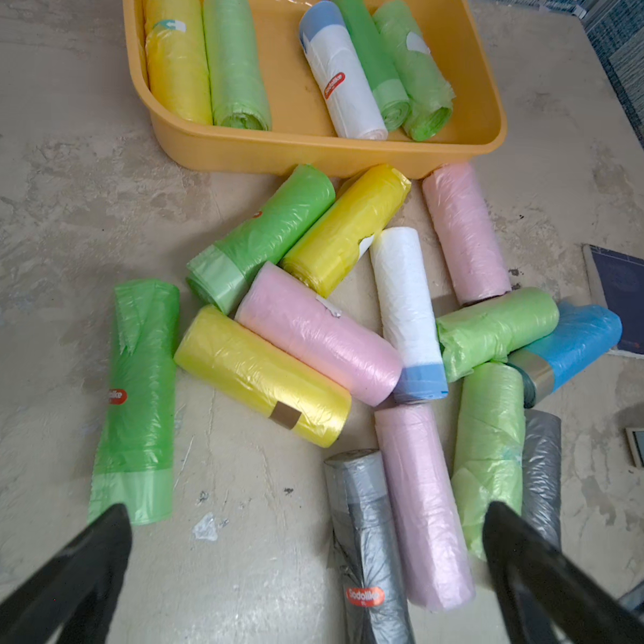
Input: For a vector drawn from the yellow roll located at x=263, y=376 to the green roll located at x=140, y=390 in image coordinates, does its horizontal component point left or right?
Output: left
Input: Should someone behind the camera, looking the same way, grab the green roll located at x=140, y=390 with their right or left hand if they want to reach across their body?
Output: right
